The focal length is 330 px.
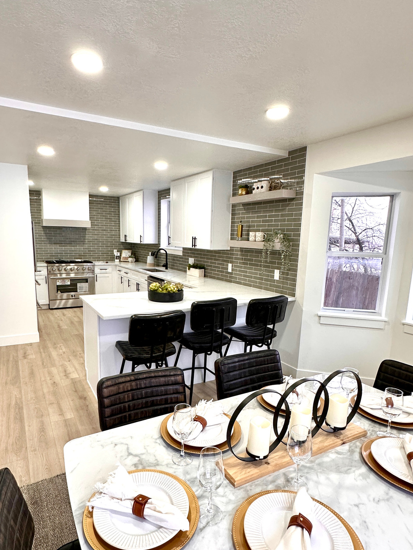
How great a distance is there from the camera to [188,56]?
6.00 feet

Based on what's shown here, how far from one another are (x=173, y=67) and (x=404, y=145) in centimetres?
193

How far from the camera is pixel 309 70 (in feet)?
6.52

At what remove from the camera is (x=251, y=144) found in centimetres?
350

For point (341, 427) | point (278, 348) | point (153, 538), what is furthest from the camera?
point (278, 348)

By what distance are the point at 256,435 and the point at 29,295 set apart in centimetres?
418

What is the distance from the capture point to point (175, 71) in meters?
1.97

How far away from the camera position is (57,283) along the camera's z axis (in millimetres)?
6458

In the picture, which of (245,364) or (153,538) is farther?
(245,364)

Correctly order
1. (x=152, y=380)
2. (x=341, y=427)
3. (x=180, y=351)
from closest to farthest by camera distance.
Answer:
(x=341, y=427) < (x=152, y=380) < (x=180, y=351)

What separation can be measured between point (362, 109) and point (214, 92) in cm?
112

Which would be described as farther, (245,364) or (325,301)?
(325,301)

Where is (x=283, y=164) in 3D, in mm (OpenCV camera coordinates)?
(858, -1236, 3872)

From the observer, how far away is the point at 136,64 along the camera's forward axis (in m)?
1.90

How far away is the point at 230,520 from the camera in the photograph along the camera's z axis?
90 cm

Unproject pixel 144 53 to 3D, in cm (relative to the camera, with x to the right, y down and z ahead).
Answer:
(-33, -116, 179)

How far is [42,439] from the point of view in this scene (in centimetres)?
236

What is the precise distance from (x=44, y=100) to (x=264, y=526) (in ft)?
9.04

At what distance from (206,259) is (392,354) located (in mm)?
2803

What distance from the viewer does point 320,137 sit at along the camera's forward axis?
3.24 m

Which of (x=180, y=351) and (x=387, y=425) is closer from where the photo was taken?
(x=387, y=425)

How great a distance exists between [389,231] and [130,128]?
2.71 m

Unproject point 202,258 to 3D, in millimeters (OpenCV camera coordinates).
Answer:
(-75, -251, 5316)
